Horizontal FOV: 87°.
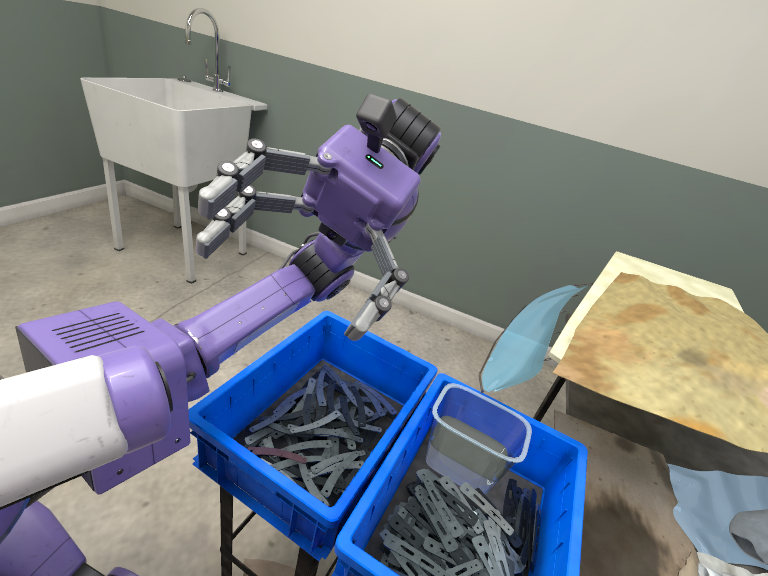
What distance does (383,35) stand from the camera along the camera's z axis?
1776 mm

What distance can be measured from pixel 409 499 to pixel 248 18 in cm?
222.5

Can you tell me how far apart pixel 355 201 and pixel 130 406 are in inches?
9.23

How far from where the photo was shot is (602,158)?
1667 mm

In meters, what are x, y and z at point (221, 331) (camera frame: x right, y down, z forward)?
(-0.234, 0.063, 0.578)

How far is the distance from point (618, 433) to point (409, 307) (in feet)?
4.644

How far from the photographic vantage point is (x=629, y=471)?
90.4 cm

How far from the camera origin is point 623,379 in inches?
28.00

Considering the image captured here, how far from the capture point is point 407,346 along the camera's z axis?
2036 millimetres

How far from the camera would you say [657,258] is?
5.744 feet

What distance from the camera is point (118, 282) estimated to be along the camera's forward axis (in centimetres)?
199.2

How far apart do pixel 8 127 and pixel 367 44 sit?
189.2 centimetres

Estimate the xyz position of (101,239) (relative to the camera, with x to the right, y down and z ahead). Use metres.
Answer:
(-1.601, -0.275, 2.277)

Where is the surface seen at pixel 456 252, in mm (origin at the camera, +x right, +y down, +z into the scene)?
(377, -184, 2087)

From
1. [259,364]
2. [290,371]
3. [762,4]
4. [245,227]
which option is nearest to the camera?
[259,364]

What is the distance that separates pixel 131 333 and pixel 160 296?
5.542 ft

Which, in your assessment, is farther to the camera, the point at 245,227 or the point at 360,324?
the point at 245,227

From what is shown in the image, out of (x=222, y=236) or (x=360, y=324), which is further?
(x=222, y=236)

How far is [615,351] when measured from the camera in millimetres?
781

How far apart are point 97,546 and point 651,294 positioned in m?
1.599

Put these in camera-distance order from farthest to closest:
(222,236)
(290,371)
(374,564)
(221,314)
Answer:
(290,371) → (221,314) → (374,564) → (222,236)

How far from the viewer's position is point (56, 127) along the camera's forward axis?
89.25 inches

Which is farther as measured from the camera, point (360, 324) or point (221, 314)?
point (221, 314)
